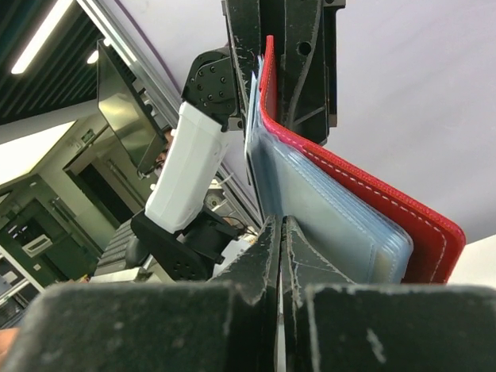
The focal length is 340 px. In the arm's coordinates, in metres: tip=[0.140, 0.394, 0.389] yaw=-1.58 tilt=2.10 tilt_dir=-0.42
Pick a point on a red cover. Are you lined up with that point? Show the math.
Red cover: at (439, 240)
Going straight down, the gripper lands at: (281, 221)
Error right in the picture ≈ 0.047 m
Error up in the picture ≈ -0.038 m
Picture right, in the arm's axes = (cos(yaw), sin(yaw)) = (cos(-1.58), sin(-1.58)) = (-0.009, -1.000)
Picture up, in the arm's axes = (-sin(yaw), cos(yaw)) = (1.000, -0.009)
Move = error right × picture right + error up × picture up = 0.047 × (-0.009, -1.000) + (-0.038) × (1.000, -0.009) = (-0.038, -0.047) m
Goal = tip + move = (0.140, 0.394) + (-0.038, -0.047) = (0.102, 0.347) m
Length of the move = √((-0.038)² + (-0.047)²) = 0.060 m
Lined up (within 0.02 m)? 0.060 ≥ 0.02, so no
